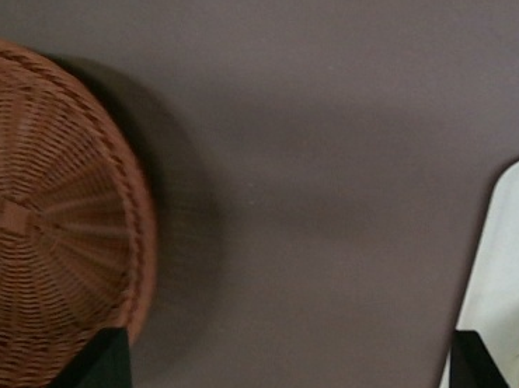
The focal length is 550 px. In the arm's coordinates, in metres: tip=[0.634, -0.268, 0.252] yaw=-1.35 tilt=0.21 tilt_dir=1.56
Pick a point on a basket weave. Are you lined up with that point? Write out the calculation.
Basket weave: at (20, 224)
Where the gripper would land: (384, 192)
Error right in the picture ≈ -0.301 m
Error up in the picture ≈ -0.031 m
Picture right, in the arm's axes = (cos(yaw), sin(yaw)) = (cos(-1.35), sin(-1.35)) = (0.219, -0.976)
Picture up, in the arm's axes = (-sin(yaw), cos(yaw)) = (0.976, 0.219)
Move = error right × picture right + error up × picture up = -0.301 × (0.219, -0.976) + (-0.031) × (0.976, 0.219) = (-0.096, 0.287) m
Goal = tip + move = (0.634, -0.268) + (-0.096, 0.287) = (0.538, 0.019) m
Distance to move = √((-0.096)² + 0.287²) = 0.303 m
Lined up (within 0.02 m)? 0.303 ≥ 0.02, so no
